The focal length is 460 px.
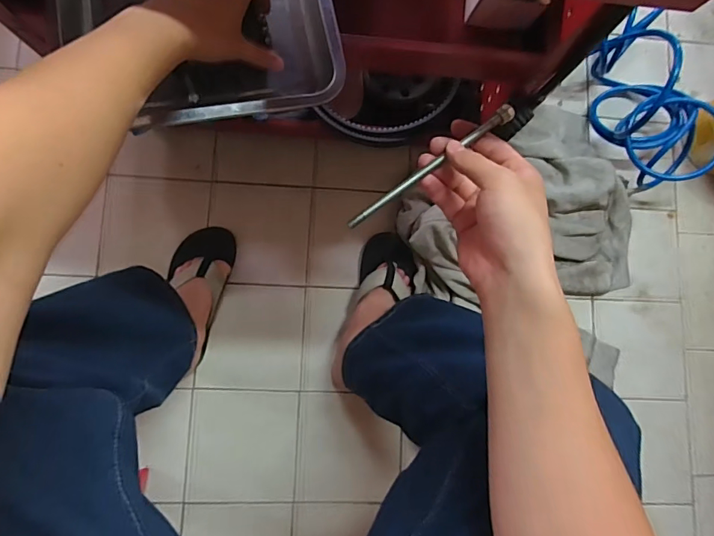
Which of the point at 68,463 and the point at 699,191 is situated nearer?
the point at 68,463

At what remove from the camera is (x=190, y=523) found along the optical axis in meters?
0.859

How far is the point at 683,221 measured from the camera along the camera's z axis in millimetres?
967

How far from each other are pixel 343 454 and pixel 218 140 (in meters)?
0.643

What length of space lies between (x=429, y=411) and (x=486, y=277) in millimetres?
238

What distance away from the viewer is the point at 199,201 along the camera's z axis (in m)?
0.883

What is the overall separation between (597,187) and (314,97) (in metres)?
0.650

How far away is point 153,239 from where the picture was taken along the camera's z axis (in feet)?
2.817

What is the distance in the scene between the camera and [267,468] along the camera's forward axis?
2.899ft

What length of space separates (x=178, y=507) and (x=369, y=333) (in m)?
0.469

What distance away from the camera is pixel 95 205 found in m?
0.841

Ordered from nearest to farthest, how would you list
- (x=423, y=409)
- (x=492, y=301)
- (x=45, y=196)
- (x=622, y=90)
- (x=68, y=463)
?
(x=45, y=196) < (x=492, y=301) < (x=68, y=463) < (x=423, y=409) < (x=622, y=90)

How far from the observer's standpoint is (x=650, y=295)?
37.48 inches

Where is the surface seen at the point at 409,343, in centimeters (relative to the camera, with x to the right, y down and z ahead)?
(7.6, 10.6, 67.9)

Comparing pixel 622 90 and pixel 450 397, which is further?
pixel 622 90

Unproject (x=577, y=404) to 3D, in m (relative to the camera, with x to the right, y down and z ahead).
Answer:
(0.149, 0.091, 0.322)

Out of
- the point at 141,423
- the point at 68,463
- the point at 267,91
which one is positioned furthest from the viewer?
the point at 141,423

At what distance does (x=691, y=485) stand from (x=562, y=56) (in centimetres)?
89.0

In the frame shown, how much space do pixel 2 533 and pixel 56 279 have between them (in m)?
0.584

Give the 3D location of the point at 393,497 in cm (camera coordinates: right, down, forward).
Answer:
(3.7, 23.9, 50.8)

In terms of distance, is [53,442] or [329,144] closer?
[53,442]

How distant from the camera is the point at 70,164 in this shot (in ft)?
0.893

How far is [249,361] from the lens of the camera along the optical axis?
0.886 metres
